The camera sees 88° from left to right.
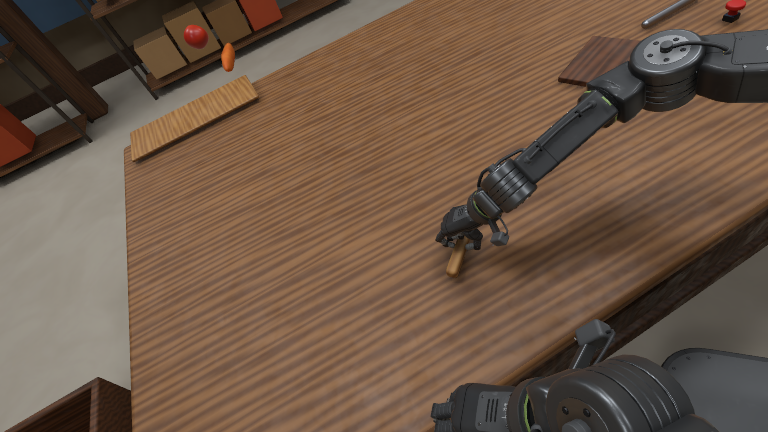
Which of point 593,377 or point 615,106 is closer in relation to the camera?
point 593,377

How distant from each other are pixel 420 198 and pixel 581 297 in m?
0.41

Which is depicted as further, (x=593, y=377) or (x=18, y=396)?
(x=18, y=396)

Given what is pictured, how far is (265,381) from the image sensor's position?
76.0cm

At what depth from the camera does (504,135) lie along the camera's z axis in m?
1.02

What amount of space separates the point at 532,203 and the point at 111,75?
503.9 centimetres

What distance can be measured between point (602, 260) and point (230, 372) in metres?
0.75

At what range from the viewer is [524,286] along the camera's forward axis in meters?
0.75

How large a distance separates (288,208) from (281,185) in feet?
0.34

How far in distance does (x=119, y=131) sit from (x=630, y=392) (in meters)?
4.12

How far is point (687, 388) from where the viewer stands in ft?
3.36

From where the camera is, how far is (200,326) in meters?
0.89

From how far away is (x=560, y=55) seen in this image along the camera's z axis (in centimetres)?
117.8

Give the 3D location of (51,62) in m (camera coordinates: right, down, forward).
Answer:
(-2.777, -1.282, 3.327)

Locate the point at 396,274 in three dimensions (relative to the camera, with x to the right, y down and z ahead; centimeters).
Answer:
(2.6, 12.3, 83.8)

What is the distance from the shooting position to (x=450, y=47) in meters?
1.37

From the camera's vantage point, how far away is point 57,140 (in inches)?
134.27

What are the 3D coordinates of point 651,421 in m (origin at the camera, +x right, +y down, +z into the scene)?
(0.160, 0.123, 0.239)

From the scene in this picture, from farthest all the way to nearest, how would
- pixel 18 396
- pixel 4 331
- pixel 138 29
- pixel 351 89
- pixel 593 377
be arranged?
pixel 138 29
pixel 4 331
pixel 18 396
pixel 351 89
pixel 593 377

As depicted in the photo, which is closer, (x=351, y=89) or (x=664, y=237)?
(x=664, y=237)

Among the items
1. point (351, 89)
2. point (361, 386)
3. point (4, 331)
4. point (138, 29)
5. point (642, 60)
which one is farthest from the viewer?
point (138, 29)

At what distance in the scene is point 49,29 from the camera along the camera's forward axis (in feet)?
12.90

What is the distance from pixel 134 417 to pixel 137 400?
0.108 feet
